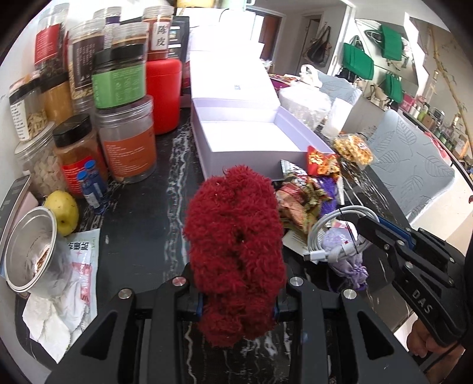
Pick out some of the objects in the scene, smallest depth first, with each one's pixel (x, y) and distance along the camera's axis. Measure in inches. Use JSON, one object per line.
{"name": "plastic jar", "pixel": [118, 79], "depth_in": 5.3}
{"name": "small blue bottle", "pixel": [89, 192], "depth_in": 6.3}
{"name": "white coiled cable", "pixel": [317, 253], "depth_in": 6.3}
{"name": "small blue bottle", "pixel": [95, 177], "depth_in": 6.7}
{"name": "plastic jar", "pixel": [126, 133], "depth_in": 7.1}
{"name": "red plastic canister", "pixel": [164, 77], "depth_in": 9.7}

